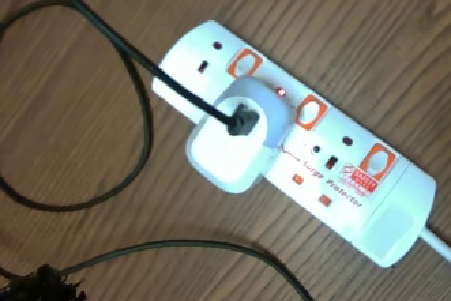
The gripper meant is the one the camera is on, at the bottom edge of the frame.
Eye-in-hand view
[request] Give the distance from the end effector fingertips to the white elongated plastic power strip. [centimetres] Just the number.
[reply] 19.1
